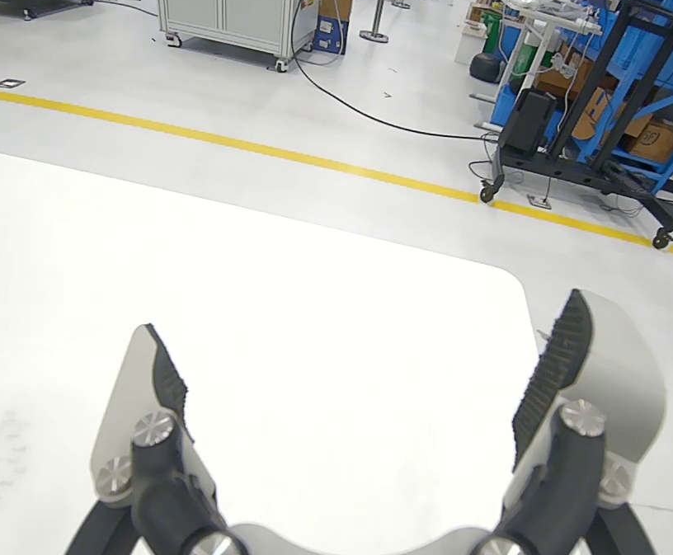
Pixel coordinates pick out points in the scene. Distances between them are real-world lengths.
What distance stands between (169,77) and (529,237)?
95.28 inches

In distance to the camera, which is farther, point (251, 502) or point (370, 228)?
point (370, 228)

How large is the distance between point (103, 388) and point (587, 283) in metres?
1.889

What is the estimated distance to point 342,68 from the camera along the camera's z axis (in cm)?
331.4

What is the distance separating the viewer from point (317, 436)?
270mm

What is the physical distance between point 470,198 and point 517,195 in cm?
31.6

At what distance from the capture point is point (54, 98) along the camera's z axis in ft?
7.121

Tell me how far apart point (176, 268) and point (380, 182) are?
1780 mm

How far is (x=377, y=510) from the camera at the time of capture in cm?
24.1

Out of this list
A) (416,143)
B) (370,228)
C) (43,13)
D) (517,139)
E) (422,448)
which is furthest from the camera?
(43,13)

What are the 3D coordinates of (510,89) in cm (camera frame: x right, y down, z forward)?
(127.4, -135.3, 282.6)

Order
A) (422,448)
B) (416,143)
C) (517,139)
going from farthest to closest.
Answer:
1. (416,143)
2. (517,139)
3. (422,448)

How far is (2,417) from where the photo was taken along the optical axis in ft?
0.801

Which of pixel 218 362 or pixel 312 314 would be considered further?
pixel 312 314

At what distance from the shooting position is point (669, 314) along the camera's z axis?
1.594m

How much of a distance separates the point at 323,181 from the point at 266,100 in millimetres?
978

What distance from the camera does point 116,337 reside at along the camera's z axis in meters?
0.301

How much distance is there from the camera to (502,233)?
1.858 m

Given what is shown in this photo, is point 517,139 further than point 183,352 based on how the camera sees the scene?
Yes

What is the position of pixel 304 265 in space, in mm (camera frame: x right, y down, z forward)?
(-27, -12, 393)

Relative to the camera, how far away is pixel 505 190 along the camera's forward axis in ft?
7.151

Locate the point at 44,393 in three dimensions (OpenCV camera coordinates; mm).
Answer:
(-199, 79, 260)

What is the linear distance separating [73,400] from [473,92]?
383.6 cm
